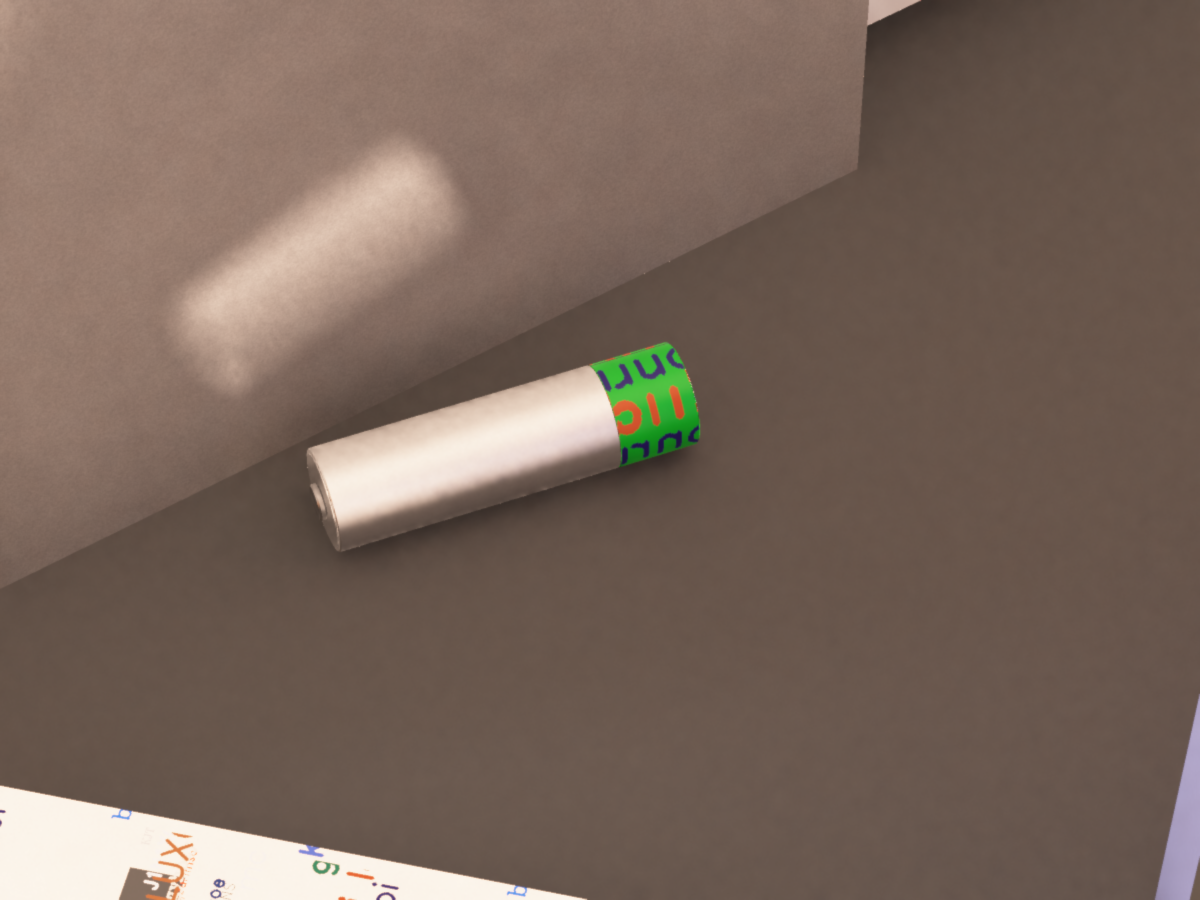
- checking depth order, the spot at pixel (836, 133) or the spot at pixel (62, 270) nearer the camera?
- I'd say the spot at pixel (62, 270).
- So how far away from us is the battery at pixel (502, 446) in this picture? A rough figure will do.
- The depth is 61 centimetres.
- Range to the spot at pixel (62, 415)? A rough figure will do.
- Maybe 59 centimetres.
- Depth of the spot at pixel (24, 899) from the viewer? A rough figure will do.
- 56 centimetres from the camera.
- Camera-to-spot at pixel (137, 521) range? A rough figure will do.
- Estimated at 62 centimetres.
- How far does the camera sit from the spot at pixel (897, 9)? A rough figure will do.
- It's about 68 centimetres away.
